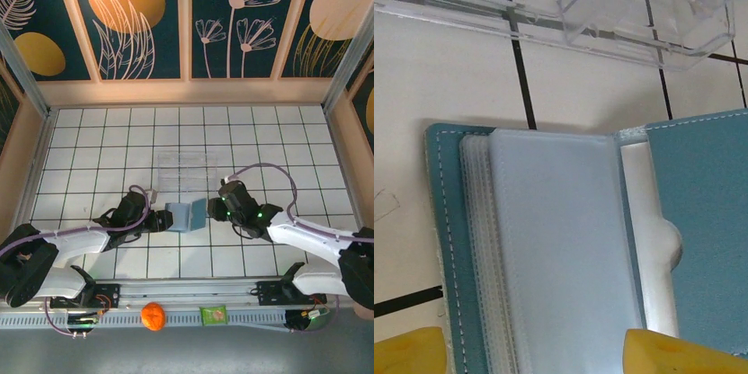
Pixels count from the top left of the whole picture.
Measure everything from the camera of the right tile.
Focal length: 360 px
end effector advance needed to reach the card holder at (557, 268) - 3 cm
